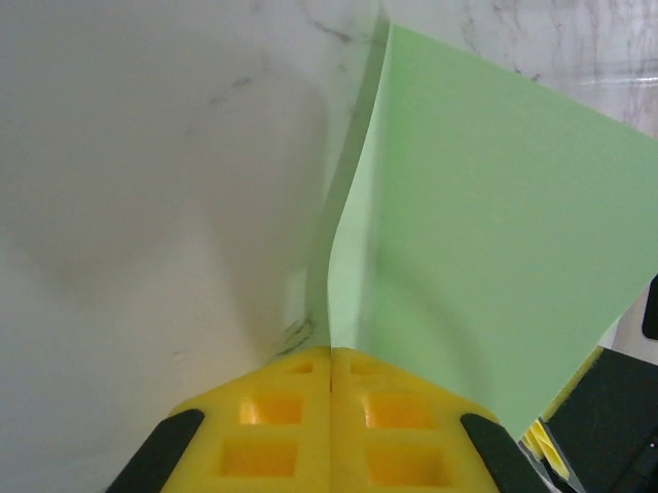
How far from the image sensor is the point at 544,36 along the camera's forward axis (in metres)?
0.172

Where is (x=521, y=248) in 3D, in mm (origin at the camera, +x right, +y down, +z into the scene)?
(44, 1, 90)

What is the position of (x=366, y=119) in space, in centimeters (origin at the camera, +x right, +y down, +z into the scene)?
(1.0, -3.2, 10.2)

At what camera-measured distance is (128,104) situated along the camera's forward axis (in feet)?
0.204

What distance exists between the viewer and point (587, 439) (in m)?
0.145

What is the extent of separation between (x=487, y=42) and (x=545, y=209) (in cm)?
8.0

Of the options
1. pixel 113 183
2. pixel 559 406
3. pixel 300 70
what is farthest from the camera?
pixel 559 406

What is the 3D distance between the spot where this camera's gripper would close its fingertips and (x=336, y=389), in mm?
25

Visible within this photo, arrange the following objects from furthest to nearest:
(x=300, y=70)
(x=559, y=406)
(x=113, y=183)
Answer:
(x=559, y=406) > (x=300, y=70) > (x=113, y=183)

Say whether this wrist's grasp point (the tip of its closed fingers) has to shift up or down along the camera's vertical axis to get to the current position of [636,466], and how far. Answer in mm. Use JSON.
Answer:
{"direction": "down", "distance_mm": 51}

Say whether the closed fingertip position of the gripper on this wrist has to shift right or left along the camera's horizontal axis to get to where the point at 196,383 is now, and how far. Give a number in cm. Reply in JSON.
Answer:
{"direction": "left", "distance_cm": 2.8}

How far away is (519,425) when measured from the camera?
4.08 inches

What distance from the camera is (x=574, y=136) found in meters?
0.086

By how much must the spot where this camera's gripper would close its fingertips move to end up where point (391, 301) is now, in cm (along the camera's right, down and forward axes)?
(1.6, -1.5, 1.1)

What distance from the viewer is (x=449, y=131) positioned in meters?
0.092

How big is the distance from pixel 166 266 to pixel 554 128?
0.084 m

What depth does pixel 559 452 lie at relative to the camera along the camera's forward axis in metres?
0.145

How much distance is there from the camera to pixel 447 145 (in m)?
0.092

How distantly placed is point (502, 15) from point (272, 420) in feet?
0.497

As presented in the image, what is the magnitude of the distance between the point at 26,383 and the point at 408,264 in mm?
79

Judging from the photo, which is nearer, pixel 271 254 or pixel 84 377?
pixel 84 377

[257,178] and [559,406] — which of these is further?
[559,406]

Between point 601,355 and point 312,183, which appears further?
point 601,355

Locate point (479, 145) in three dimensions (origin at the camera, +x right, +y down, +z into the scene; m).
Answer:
(0.034, -0.022, 0.090)

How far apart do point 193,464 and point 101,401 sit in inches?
1.12

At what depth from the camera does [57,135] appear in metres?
0.056

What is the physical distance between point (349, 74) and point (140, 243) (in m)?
0.060
